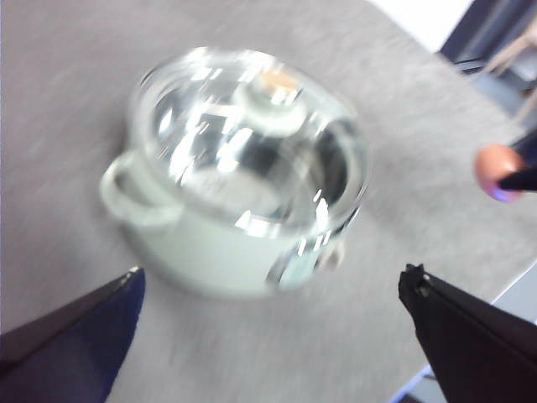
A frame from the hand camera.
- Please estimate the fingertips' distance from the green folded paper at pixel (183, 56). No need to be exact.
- Not found
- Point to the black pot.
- No black pot in view
